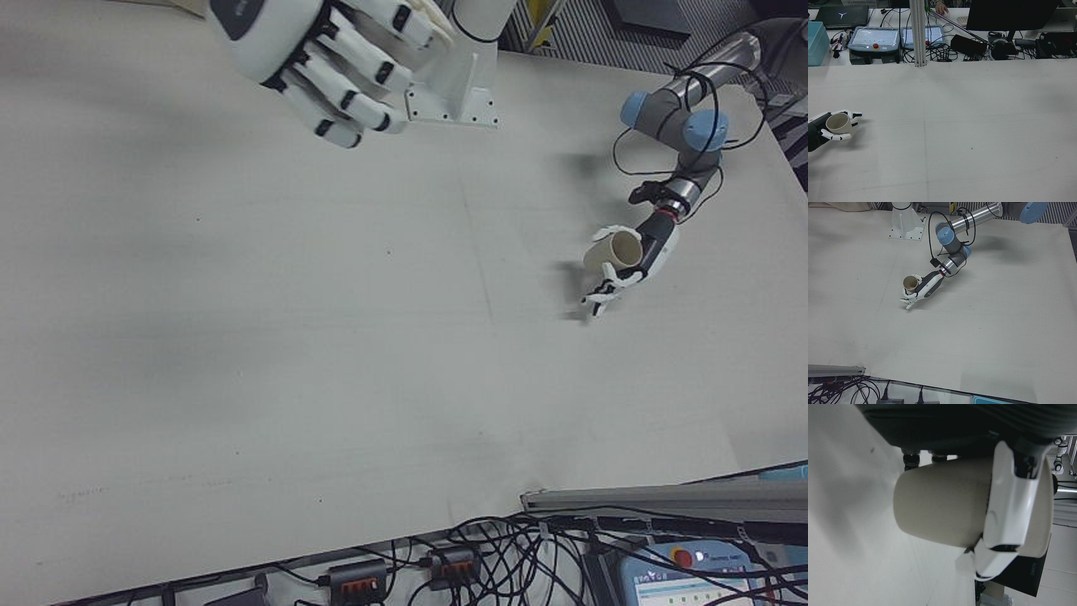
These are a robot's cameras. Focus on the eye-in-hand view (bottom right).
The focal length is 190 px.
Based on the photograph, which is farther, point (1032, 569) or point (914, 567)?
point (1032, 569)

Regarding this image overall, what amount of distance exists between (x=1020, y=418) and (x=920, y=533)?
96mm

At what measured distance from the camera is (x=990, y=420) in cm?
7.4

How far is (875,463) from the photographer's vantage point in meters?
0.224

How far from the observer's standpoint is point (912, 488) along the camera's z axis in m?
0.129

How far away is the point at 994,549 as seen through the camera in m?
0.088

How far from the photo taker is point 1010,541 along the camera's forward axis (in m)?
0.082

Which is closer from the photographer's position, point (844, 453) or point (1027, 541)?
point (1027, 541)

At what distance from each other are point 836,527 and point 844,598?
79 millimetres

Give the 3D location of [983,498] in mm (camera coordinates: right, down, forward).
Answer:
(21, -3, 103)

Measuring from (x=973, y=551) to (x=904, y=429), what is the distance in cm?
6.9

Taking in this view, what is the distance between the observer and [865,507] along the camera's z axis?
0.712ft

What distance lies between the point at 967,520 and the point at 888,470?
0.172 metres

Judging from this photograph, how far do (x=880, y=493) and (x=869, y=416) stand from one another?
168 millimetres

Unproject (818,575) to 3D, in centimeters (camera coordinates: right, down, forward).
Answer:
(-11.1, 6.3, 17.3)

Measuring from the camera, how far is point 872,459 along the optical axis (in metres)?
0.218

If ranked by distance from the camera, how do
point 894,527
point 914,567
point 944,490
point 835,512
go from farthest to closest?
point 914,567
point 894,527
point 835,512
point 944,490

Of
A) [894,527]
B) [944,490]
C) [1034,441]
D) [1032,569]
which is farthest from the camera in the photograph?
[1032,569]

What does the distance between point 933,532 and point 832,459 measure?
11.9 cm

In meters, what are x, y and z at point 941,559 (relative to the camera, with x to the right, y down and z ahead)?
(-0.004, 0.134, 0.476)

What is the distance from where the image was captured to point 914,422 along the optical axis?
0.263 ft

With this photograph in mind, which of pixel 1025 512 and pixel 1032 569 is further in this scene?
pixel 1032 569

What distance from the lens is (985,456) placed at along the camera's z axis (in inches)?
4.38
